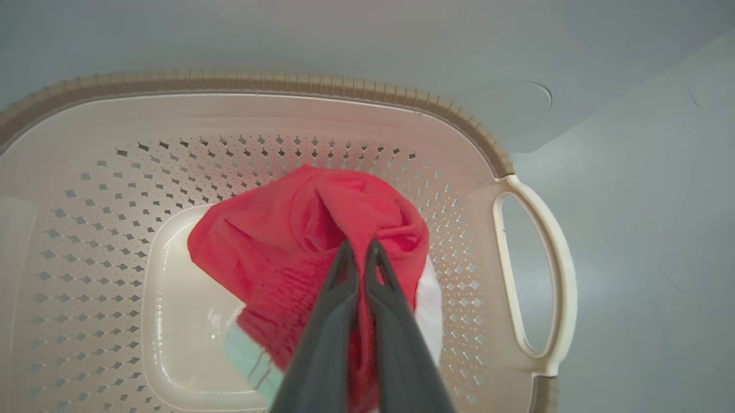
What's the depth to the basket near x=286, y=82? Depth: 16.4 cm.
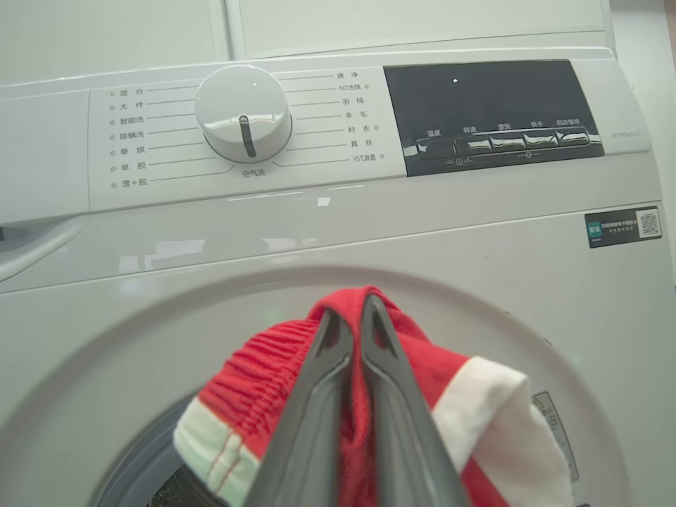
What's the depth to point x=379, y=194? Depth: 21.5 cm.
